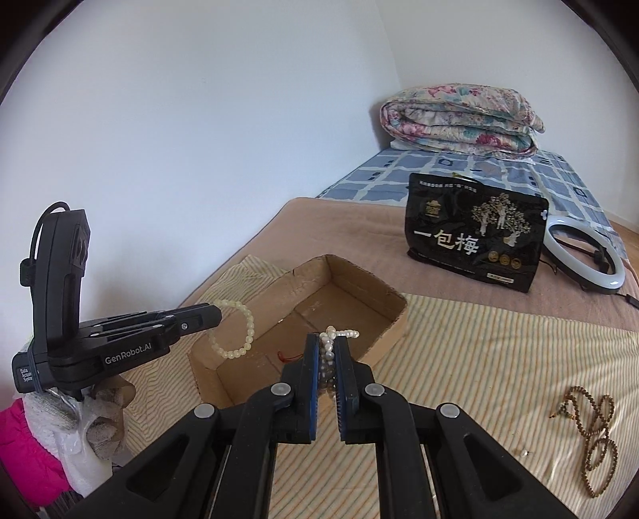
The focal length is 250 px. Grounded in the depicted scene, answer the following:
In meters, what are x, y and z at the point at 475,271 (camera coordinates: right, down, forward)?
(0.247, -0.009, 0.338)

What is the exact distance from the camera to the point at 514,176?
613 mm

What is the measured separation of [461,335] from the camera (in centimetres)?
28.2

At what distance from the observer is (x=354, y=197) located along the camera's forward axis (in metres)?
0.697

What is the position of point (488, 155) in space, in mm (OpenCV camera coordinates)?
(713, -521, 773)

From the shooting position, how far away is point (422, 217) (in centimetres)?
36.9

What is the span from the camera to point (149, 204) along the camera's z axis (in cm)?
39.3

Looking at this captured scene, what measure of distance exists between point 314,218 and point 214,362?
0.423m

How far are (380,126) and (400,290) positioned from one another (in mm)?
1020

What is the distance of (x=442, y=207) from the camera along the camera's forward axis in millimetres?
343

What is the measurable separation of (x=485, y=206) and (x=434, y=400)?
27.5 centimetres

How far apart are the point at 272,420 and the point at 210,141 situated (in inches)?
22.77

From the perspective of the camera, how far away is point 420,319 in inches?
12.64

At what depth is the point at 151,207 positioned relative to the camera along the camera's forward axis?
40.0 cm

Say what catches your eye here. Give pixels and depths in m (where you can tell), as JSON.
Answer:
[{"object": "cardboard box", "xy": [352, 288], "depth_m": 0.375}, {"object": "pale bead bracelet", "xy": [236, 329]}, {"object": "pearl strand", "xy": [340, 333]}]

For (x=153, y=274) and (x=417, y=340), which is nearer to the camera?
(x=417, y=340)

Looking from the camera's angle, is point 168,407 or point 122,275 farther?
point 122,275

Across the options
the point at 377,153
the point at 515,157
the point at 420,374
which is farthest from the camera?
the point at 377,153
